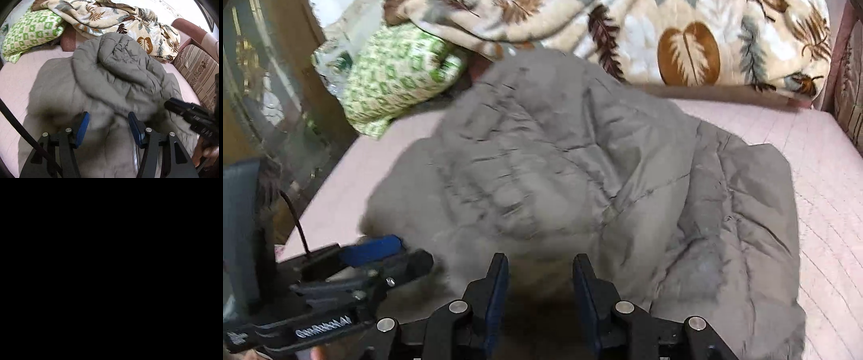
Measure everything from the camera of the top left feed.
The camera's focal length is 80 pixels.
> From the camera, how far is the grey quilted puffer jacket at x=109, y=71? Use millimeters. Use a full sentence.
From the lens, the grey quilted puffer jacket at x=109, y=71 is about 161 millimeters away.
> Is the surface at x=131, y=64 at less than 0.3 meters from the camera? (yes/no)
yes
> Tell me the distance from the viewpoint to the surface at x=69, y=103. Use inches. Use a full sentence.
Looking through the camera, the surface at x=69, y=103 is about 5.0 inches away.
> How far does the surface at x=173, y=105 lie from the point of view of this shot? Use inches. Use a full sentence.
The camera sees the surface at x=173, y=105 at a depth of 4.3 inches.
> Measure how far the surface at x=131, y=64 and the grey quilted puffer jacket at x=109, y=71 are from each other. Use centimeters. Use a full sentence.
The direct distance between the surface at x=131, y=64 and the grey quilted puffer jacket at x=109, y=71 works out to 4.6 centimeters.
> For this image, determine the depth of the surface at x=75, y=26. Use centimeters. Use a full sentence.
The depth of the surface at x=75, y=26 is 27.1 centimeters.
